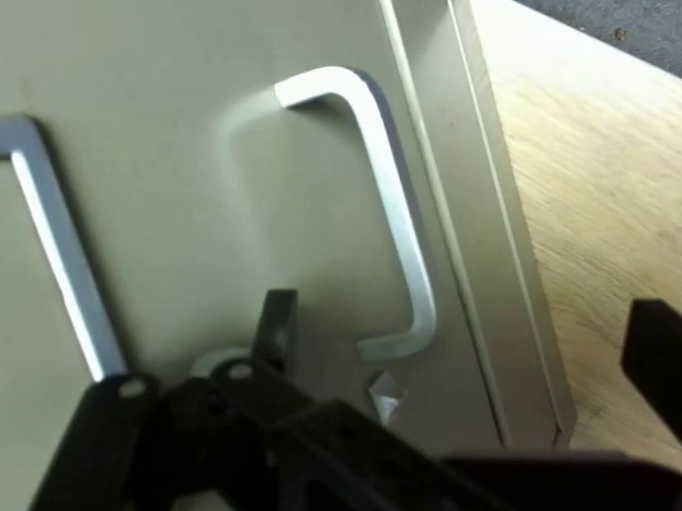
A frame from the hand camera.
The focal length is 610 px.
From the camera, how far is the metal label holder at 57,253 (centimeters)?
11.8
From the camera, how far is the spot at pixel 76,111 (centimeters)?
13.1
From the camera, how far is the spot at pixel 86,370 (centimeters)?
12.0
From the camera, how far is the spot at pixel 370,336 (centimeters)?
21.2
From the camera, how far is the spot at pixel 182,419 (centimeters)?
11.1
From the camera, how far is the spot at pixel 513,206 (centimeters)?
39.1
